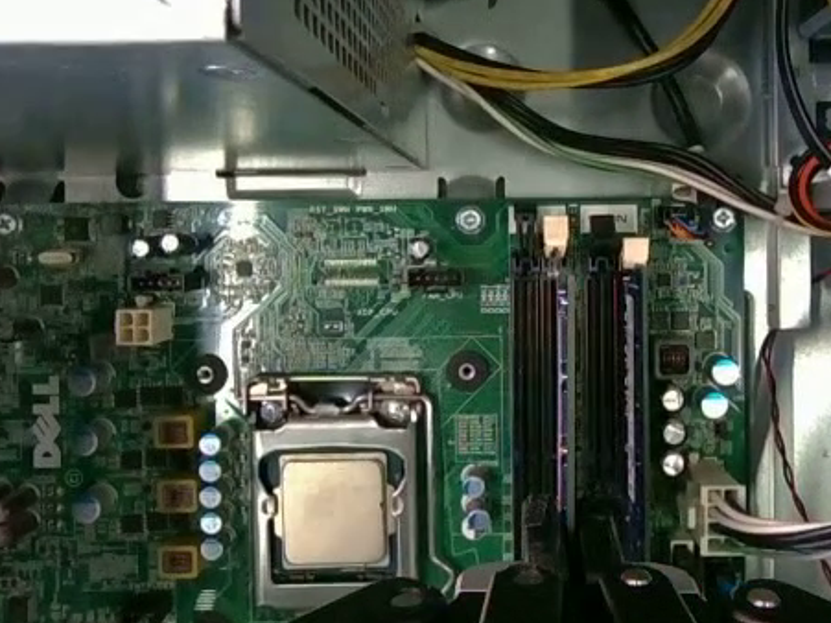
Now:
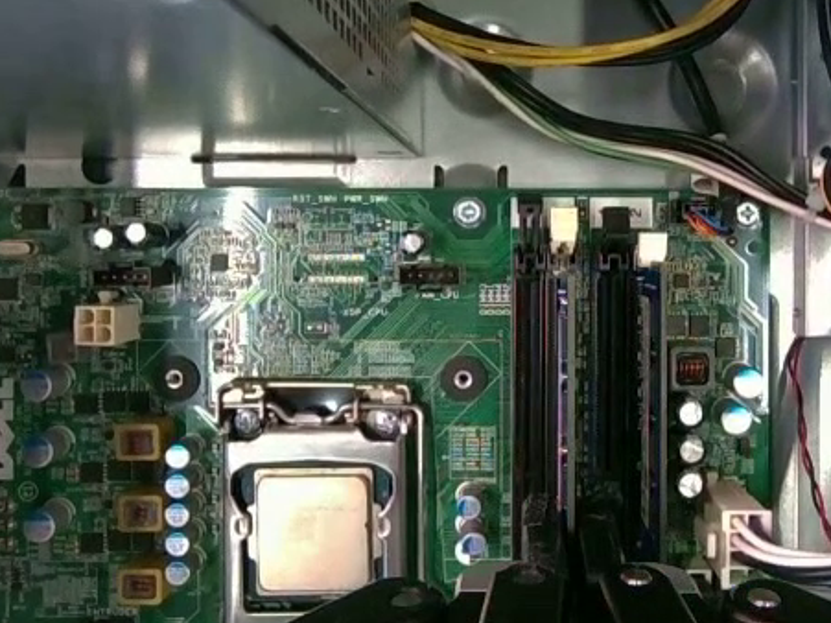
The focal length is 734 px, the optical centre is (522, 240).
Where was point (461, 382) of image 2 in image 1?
[465, 374]
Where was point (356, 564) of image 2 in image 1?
[373, 540]
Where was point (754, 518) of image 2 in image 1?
[729, 493]
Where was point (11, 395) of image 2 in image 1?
[58, 391]
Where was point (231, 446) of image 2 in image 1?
[257, 435]
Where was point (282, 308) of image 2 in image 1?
[302, 309]
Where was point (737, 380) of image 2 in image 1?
[716, 369]
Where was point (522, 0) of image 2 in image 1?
[516, 24]
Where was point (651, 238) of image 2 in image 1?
[634, 242]
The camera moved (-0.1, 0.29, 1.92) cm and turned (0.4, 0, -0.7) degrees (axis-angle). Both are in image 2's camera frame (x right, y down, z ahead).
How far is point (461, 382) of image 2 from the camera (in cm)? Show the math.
Same point in image 1: (465, 374)
Lens distortion: small
Corrected for the turn = (465, 374) rotated by (-0.4, 0, 0.7) degrees = (463, 379)
Disparity in y = 379 - 382 = -3 px, too small to triangulate
Depth ≈ 18.9 cm
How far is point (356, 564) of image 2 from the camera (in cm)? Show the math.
Same point in image 1: (373, 540)
Lens distortion: small
Corrected for the turn = (373, 540) rotated by (-0.4, 0, 0.7) degrees = (369, 544)
Disparity in y = 544 - 564 = -20 px
Pixels from centre = 544 - 240 = 304 px
Depth = (focal length · move down - pixels from centre · move ahead) / disparity = (734 · 0.29 - 304 · 1.92) / (-20) = (212.86 - 583.68) / (-20) = -370.82 / (-20) = 18.5 cm
